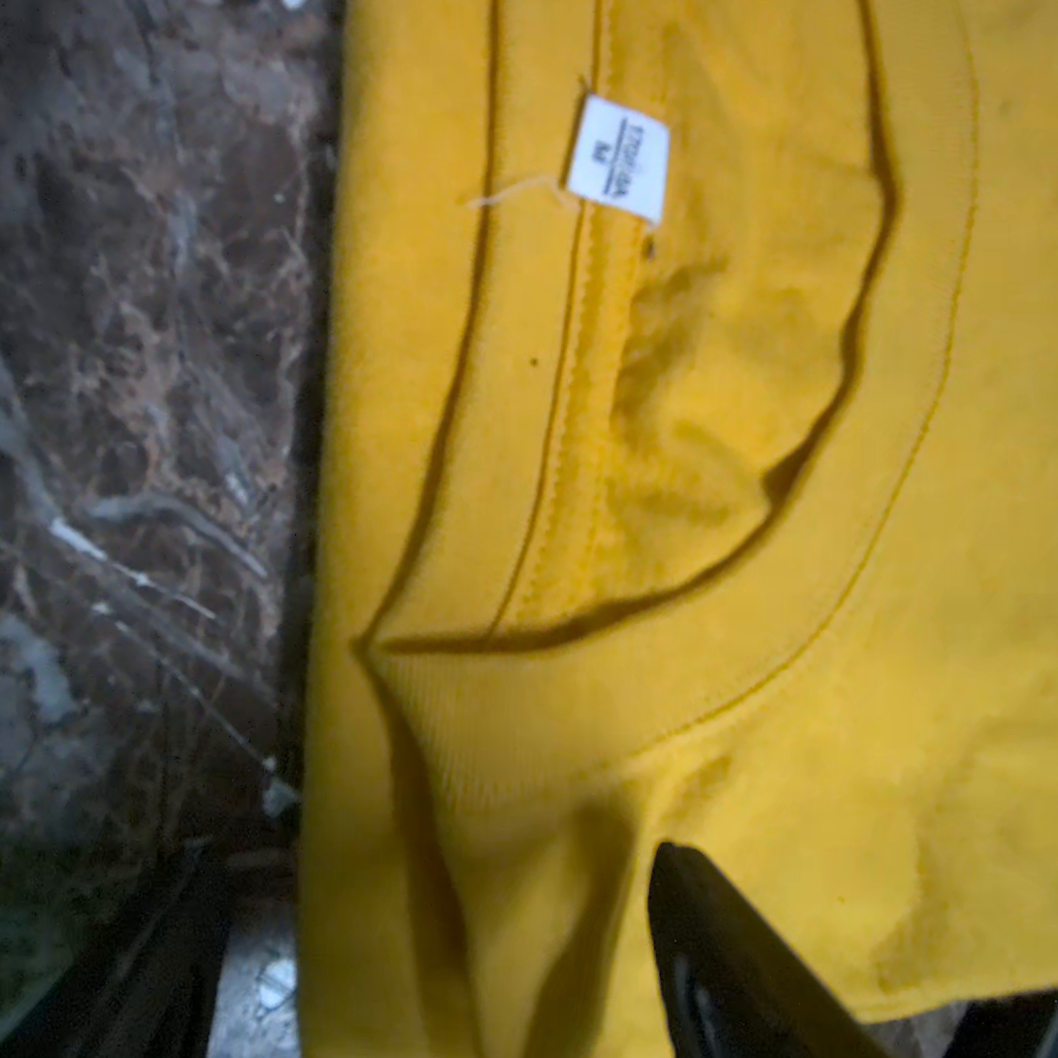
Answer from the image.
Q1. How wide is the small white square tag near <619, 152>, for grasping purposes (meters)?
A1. 0.015 meters.

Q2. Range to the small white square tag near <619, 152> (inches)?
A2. 4.0 inches.

